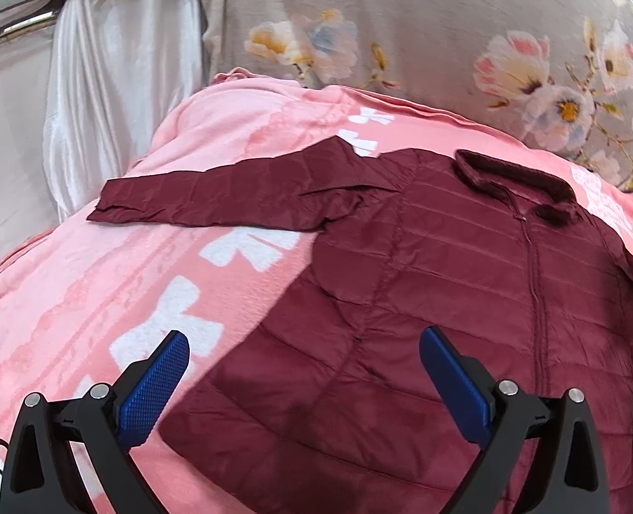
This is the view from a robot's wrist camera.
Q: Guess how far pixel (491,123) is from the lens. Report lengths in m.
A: 0.526 m.
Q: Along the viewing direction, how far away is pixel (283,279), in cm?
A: 28.0 cm.
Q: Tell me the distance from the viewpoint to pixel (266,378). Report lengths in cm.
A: 18.8 cm.
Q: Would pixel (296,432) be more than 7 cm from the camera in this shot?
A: Yes.
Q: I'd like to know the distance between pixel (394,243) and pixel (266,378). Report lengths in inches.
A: 7.5 in.
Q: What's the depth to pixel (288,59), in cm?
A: 58.8 cm.
